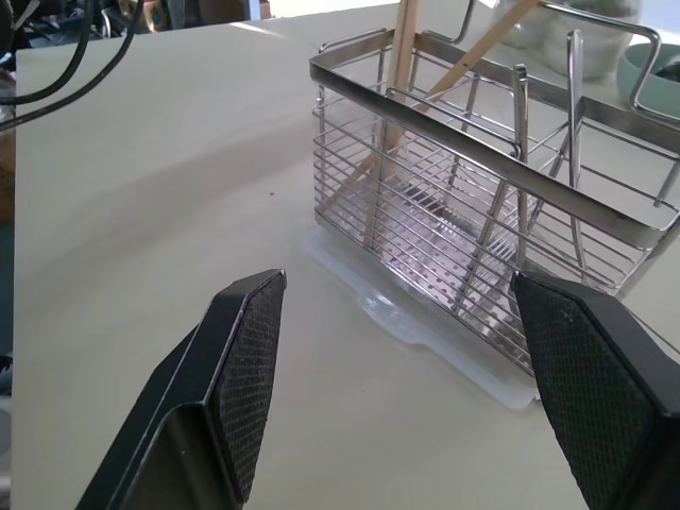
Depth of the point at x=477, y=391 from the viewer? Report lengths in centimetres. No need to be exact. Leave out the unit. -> 25
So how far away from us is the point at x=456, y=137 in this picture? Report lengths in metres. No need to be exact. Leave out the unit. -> 0.19
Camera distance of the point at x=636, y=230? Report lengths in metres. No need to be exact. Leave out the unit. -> 0.16
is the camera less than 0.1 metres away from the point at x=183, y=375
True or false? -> true
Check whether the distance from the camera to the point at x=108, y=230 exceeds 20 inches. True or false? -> false
